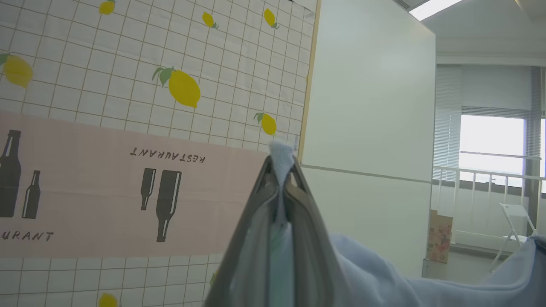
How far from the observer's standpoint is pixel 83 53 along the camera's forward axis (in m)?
0.453

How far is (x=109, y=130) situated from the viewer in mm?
481

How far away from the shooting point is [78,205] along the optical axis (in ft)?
1.494

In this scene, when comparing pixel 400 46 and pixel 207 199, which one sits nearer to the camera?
pixel 207 199

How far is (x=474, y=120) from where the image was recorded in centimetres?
301.7

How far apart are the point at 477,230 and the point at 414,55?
9.925 ft

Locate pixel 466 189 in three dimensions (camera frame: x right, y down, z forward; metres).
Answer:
(2.761, 0.620, 2.879)

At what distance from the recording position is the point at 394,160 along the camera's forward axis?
3.780 feet

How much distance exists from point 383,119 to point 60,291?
4.431 feet

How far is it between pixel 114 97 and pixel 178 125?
15.4 cm

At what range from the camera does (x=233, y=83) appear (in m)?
0.617

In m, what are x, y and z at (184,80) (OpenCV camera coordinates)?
(-0.237, -0.176, 0.555)

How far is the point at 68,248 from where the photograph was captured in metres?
0.447

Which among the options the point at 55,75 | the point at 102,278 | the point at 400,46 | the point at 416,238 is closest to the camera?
the point at 55,75

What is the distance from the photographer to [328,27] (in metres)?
0.809

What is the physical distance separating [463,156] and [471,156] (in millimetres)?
89

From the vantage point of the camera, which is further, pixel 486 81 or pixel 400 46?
pixel 486 81

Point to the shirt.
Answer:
[379,277]
